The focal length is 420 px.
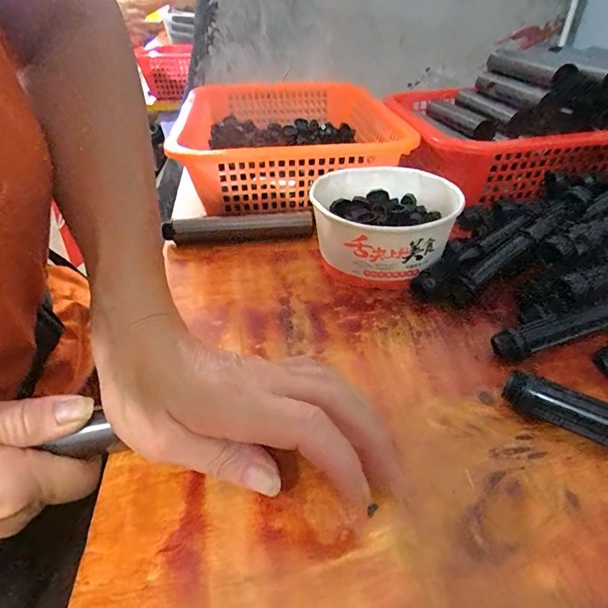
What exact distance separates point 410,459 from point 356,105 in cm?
53.4

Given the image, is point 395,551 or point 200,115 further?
point 200,115

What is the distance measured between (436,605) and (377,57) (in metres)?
0.81

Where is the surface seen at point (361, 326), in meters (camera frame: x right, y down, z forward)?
(0.044, 0.017, 0.319)

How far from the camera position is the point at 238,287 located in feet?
1.22

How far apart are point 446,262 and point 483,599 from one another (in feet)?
0.77

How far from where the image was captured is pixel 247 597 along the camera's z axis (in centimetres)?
17.9

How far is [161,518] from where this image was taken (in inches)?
8.15

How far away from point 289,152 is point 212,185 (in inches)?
3.36

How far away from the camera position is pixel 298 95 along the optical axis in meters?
0.65

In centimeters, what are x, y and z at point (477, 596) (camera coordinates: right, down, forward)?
(7.4, 12.4, 17.7)

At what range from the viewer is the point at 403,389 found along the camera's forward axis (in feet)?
0.89

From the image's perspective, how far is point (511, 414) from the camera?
249 millimetres

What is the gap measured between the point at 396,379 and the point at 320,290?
11.2 cm

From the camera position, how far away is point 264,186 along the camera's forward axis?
42.2 centimetres

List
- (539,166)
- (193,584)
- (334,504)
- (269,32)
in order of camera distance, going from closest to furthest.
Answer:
(193,584), (334,504), (539,166), (269,32)

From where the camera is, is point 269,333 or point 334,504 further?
point 269,333

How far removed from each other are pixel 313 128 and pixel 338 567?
0.61 meters

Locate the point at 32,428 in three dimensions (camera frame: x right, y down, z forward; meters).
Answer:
(-0.133, 0.061, 0.205)

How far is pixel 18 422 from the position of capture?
0.663ft

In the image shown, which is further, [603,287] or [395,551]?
[603,287]

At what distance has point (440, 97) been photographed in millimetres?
555

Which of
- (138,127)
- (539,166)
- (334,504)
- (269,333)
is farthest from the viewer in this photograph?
(539,166)
